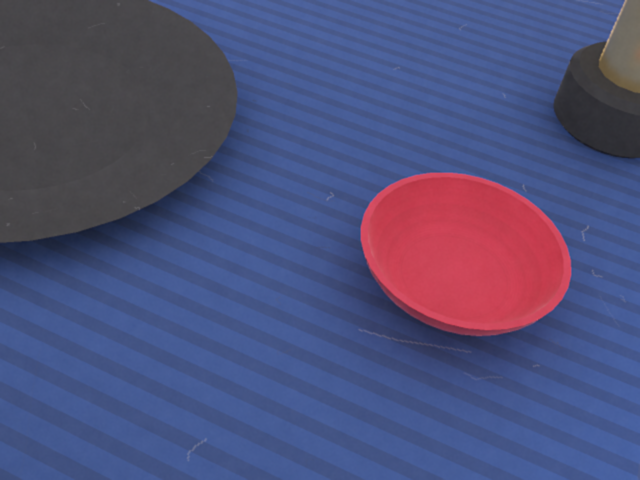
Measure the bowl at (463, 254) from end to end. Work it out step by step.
Actual size ≈ 8.8 cm
Opposite edges: (363, 221), (566, 288)
Apparent size = sqrt((566 - 363)^2 + (288 - 221)^2) = 214 px
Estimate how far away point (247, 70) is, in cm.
42.6
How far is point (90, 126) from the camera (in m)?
0.37
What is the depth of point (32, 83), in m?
0.39
